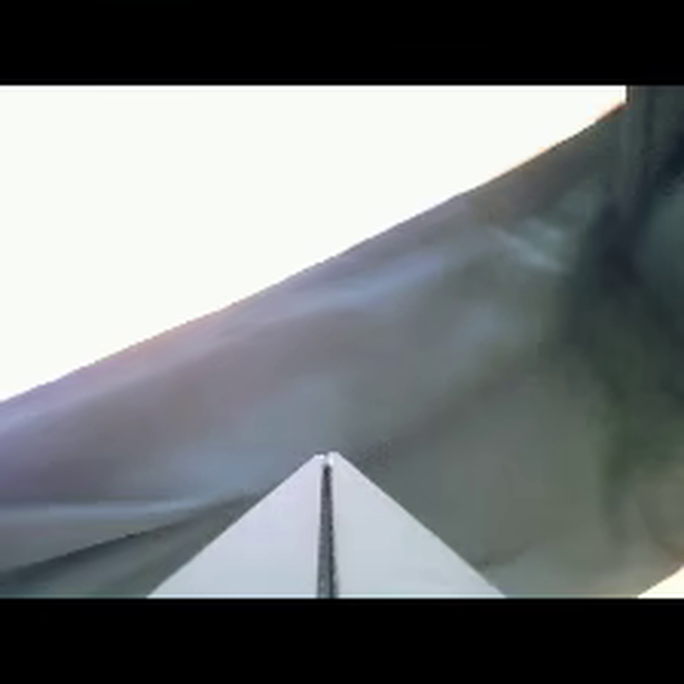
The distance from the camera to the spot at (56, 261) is 13.6in.
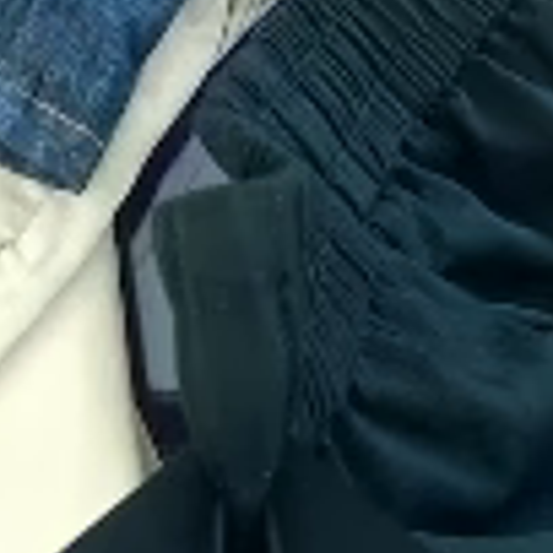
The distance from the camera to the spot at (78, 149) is 12.9in.
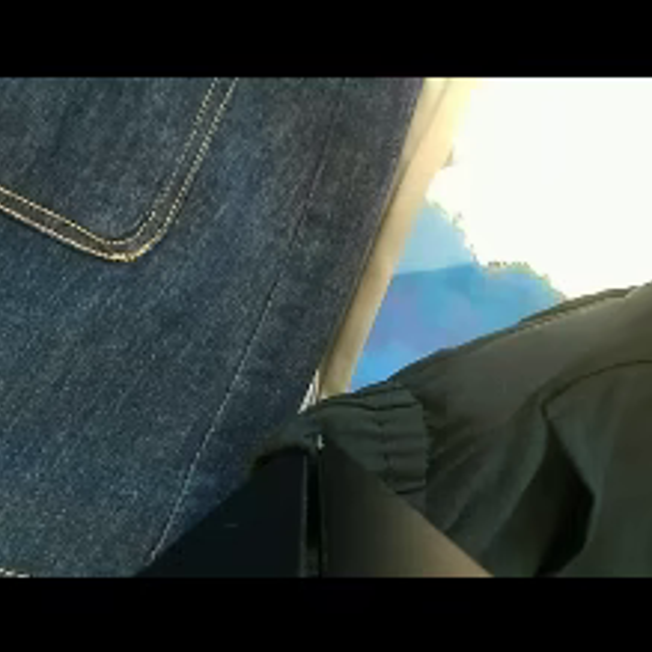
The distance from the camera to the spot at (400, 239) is 12.2in.
